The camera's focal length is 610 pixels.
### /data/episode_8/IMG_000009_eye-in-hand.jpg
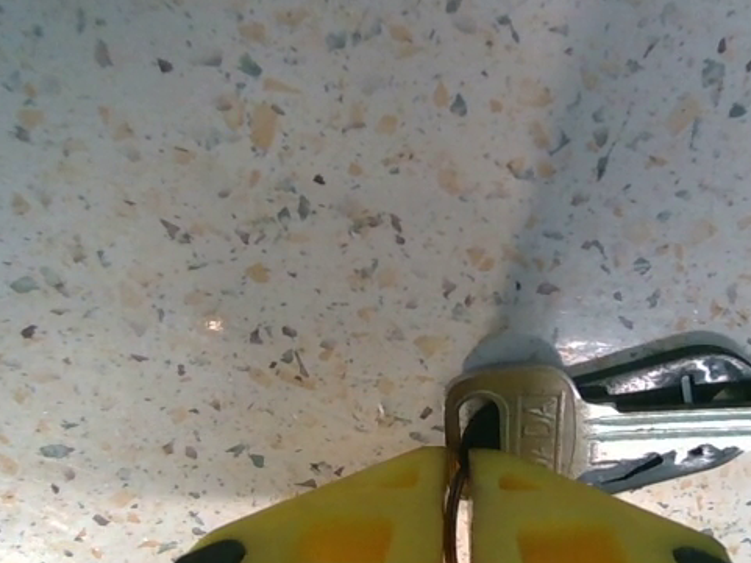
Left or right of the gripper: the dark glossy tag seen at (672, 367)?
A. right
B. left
A.
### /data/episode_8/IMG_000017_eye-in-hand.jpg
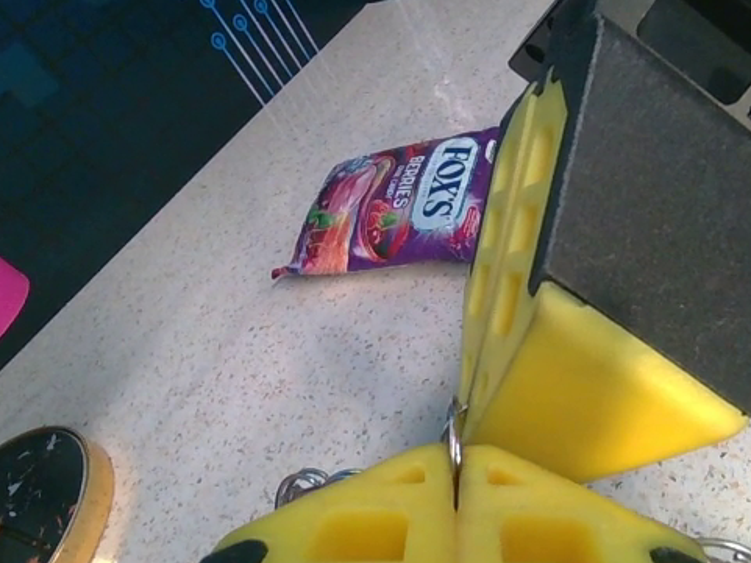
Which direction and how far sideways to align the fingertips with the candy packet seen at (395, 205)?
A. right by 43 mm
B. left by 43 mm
B.
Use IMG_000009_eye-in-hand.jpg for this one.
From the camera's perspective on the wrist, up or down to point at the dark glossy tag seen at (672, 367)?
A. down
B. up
B.
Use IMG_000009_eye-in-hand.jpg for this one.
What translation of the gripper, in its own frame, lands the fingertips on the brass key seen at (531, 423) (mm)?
Right by 11 mm, up by 8 mm, forward by 4 mm.
